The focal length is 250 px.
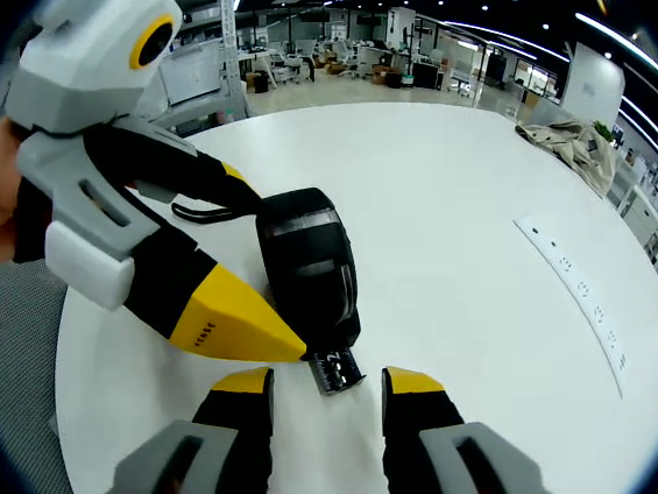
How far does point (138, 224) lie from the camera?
0.204ft

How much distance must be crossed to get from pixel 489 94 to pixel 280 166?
6.025 metres

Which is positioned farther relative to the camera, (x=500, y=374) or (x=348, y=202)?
(x=348, y=202)

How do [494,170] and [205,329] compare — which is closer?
[205,329]

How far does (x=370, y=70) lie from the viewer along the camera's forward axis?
3962 millimetres

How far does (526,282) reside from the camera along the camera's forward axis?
0.192 meters

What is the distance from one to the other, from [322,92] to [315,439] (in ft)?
12.659

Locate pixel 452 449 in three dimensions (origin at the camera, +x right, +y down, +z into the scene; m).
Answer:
(0.033, 0.054, 0.043)

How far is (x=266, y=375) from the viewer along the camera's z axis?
0.304 feet

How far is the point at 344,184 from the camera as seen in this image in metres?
0.284

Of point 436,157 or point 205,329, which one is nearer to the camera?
point 205,329

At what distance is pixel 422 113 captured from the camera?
0.503 meters

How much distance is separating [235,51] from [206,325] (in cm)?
96.2

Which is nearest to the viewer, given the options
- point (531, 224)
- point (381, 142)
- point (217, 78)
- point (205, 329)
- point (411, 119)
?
point (205, 329)

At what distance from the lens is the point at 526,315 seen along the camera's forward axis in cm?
16.8

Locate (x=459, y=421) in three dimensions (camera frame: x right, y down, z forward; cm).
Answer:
(4.4, 5.8, 5.9)

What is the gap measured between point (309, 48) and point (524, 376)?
5.442 m

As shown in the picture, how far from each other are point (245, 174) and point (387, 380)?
297 mm

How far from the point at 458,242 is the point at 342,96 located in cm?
348.3

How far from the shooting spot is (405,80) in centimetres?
356.1

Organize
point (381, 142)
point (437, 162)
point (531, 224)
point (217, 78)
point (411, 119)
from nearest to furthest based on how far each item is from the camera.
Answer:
1. point (531, 224)
2. point (437, 162)
3. point (381, 142)
4. point (411, 119)
5. point (217, 78)

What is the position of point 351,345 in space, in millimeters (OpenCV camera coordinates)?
(14, 60, 143)

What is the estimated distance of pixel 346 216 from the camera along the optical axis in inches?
9.76
